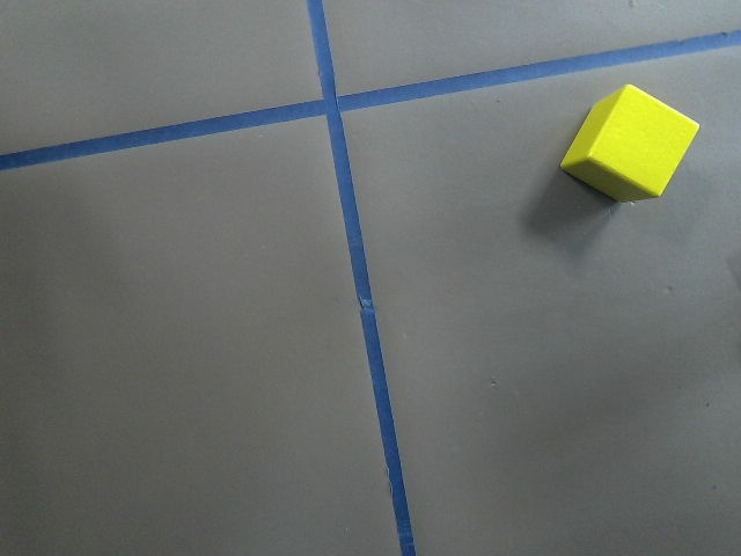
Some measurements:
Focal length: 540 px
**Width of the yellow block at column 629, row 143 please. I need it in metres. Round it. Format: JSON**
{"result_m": 0.06}

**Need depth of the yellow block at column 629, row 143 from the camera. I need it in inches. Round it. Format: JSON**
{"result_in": 12}

